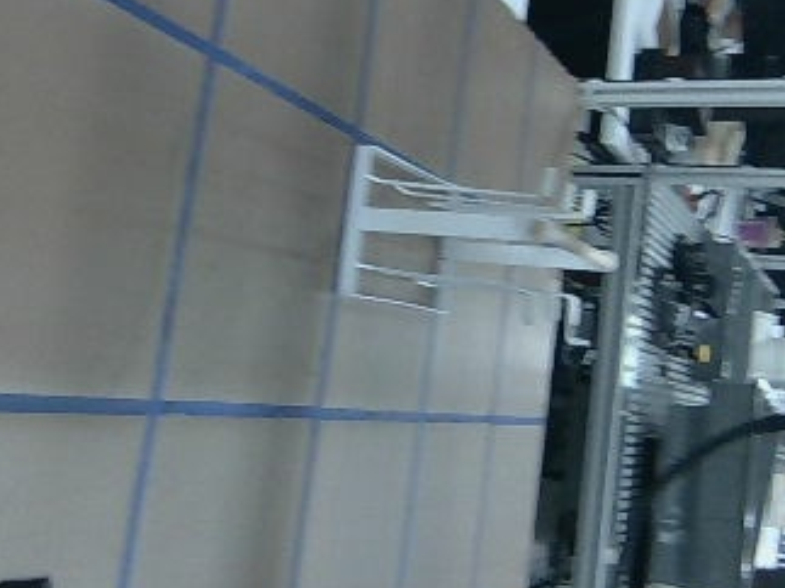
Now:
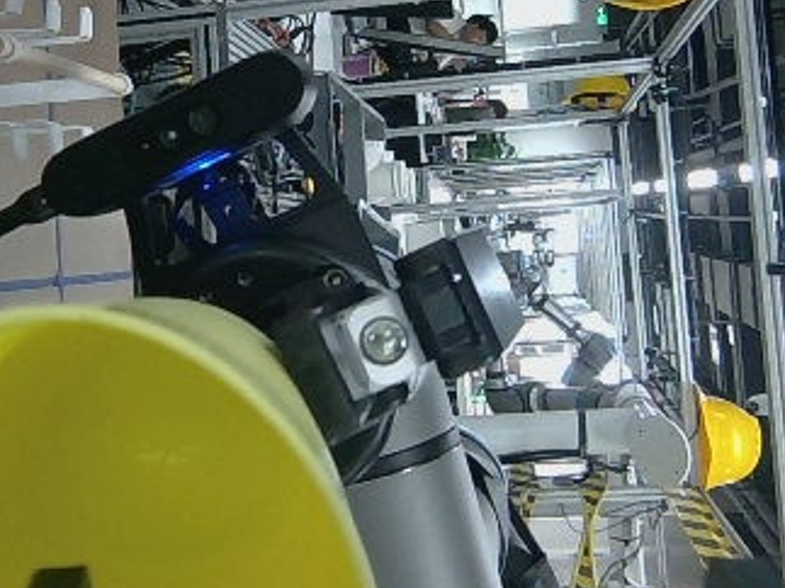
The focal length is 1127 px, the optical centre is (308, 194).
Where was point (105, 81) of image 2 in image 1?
[597, 257]
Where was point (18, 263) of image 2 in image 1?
[466, 398]
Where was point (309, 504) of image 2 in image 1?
moved
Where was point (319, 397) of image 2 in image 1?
moved
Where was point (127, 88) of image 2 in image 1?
[610, 270]
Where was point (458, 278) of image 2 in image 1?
moved
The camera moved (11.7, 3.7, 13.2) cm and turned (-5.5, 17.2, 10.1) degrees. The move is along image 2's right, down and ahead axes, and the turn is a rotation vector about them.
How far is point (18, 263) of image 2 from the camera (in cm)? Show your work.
Same point in image 1: (466, 398)
Lens distortion: small
With the camera's turn undone = (466, 398) rotated by (5.5, -17.2, -10.1) degrees = (150, 287)
Parallax in x = 150 − 18 = 132 px
Pixels from centre = 150 − 308 = -158 px
Depth = (focal length × move right − pixels from centre × move ahead) ÷ parallax = (1127 × 11.7 − (-158) × 13.2) ÷ 132 = (13185.9 − (-2085.6)) ÷ 132 = 15271.5 ÷ 132 = 115.7 cm
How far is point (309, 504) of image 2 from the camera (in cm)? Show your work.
Same point in image 1: it moved, so can't triangulate
Depth ≈ 17.4 cm
